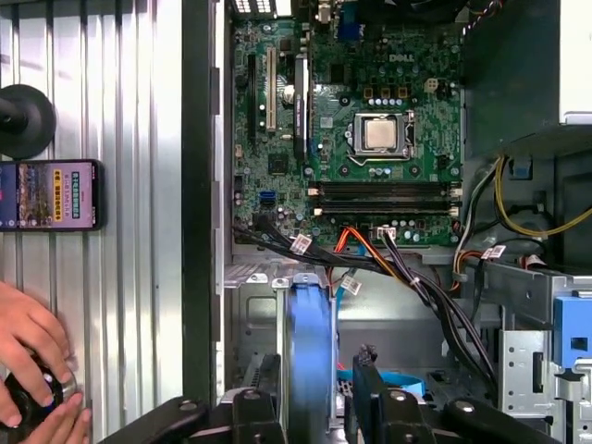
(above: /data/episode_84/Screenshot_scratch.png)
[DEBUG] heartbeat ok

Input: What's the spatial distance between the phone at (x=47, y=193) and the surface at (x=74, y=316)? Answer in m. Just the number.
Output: 0.143
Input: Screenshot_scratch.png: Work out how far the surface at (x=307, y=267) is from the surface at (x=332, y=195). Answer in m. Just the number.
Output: 0.101
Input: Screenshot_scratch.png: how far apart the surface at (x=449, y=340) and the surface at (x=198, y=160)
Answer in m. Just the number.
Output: 0.240
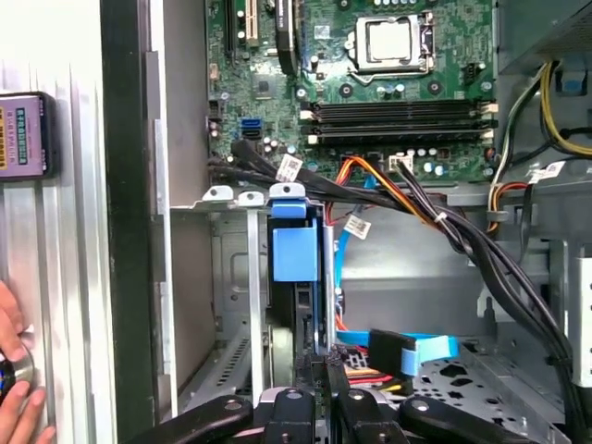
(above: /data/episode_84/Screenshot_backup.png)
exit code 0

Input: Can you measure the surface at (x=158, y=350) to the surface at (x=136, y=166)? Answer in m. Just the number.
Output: 0.086
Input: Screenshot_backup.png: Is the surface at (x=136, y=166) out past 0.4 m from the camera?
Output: no
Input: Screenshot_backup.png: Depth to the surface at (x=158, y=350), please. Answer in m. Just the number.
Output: 0.171
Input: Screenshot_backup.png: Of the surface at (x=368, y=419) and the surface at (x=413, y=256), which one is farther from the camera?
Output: surface at (x=413, y=256)
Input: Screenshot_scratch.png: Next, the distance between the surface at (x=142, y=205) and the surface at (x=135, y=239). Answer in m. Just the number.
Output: 0.039
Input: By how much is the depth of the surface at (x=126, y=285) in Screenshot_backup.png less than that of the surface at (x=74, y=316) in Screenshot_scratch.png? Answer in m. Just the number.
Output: 0.253
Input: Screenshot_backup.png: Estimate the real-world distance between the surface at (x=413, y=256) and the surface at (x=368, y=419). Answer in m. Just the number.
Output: 0.252
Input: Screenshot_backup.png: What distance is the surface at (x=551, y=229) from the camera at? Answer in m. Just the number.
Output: 0.237
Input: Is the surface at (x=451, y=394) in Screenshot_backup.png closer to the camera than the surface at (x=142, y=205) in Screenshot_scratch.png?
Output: yes
